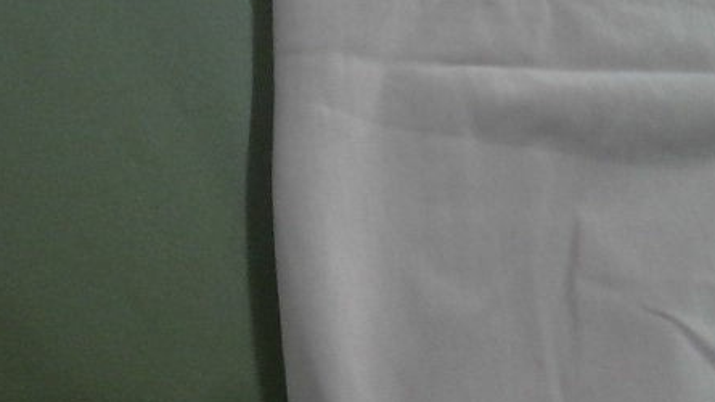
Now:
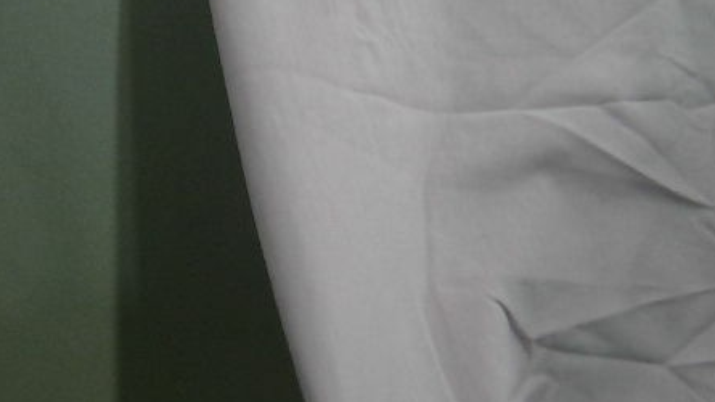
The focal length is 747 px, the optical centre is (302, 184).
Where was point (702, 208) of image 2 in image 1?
out of view
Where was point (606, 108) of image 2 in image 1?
out of view
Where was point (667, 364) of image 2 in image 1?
out of view
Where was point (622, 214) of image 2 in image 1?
out of view
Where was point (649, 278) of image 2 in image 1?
out of view
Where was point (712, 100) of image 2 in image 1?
out of view
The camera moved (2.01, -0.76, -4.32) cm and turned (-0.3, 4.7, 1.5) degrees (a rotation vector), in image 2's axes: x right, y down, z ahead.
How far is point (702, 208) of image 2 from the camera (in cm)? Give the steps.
Same point in image 1: out of view, so can't triangulate
Estimated depth ~ 25.4 cm
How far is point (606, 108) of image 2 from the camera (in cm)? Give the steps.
Same point in image 1: out of view, so can't triangulate
Estimated depth ~ 24.6 cm
